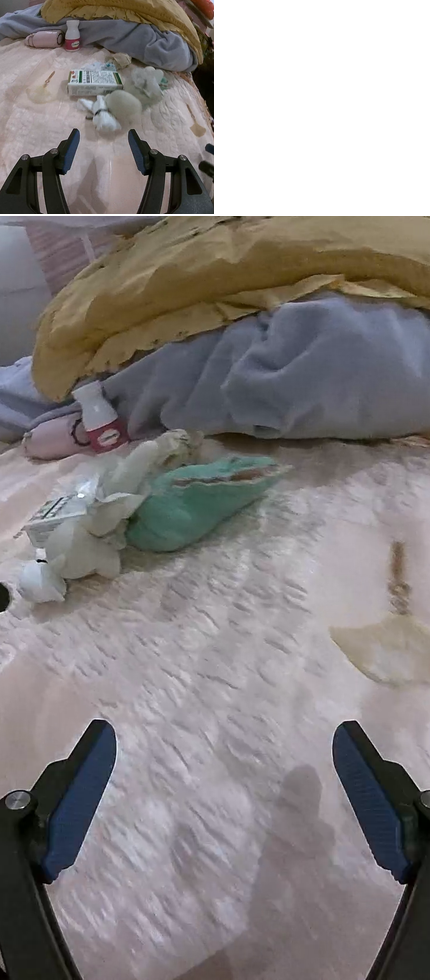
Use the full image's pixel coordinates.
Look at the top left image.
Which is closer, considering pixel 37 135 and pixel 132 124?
pixel 37 135

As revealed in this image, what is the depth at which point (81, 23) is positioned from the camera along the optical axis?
24.2 cm

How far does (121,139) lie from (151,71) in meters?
0.128

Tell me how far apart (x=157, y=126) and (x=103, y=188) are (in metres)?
0.153

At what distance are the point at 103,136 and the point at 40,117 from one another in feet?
0.364

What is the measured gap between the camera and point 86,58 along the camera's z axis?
27.2 centimetres

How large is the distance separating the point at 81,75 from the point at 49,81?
7.9cm

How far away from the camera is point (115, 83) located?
0.195 m

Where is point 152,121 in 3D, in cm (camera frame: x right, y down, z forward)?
(9.5, 2.9, 20.0)

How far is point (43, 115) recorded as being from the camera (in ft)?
0.514

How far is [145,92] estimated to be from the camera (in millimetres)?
154

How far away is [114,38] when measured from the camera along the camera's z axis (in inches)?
10.38

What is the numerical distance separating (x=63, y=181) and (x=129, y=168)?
95mm

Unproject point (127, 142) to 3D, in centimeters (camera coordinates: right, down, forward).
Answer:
(3.4, 5.8, 16.3)

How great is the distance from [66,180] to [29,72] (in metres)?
0.227

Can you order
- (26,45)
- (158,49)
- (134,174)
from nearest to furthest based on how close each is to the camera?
(134,174), (158,49), (26,45)

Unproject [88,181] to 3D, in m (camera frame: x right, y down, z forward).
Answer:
(-0.024, 0.099, 0.112)

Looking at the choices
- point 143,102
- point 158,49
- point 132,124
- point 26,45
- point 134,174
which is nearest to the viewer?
point 134,174

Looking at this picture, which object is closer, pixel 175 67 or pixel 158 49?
pixel 158 49

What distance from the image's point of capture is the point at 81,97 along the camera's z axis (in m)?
0.195

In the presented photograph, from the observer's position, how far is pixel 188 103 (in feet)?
0.809

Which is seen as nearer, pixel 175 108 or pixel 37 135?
pixel 37 135

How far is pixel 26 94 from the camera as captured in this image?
168 mm
